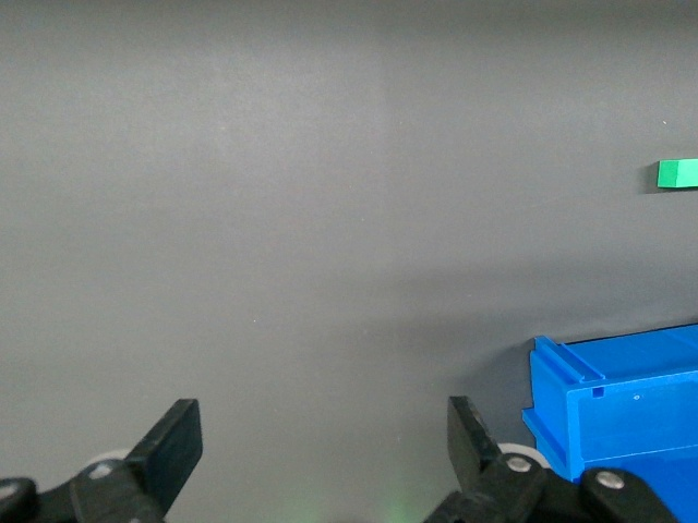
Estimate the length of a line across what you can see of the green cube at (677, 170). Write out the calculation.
True size ≈ 3.6 cm
Endpoints: (677, 159), (677, 187)
Size in pixels = 187 − 159 = 28 px
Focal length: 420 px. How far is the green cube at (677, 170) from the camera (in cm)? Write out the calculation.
Depth = focal length × true size / size in pixels = 420 × 3.6 / 28 = 54.0 cm
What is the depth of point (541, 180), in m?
0.566
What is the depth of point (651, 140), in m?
0.557
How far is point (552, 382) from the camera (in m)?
0.533
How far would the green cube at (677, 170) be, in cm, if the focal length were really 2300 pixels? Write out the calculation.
Depth = focal length × true size / size in pixels = 2300 × 3.6 / 28 = 295.7 cm
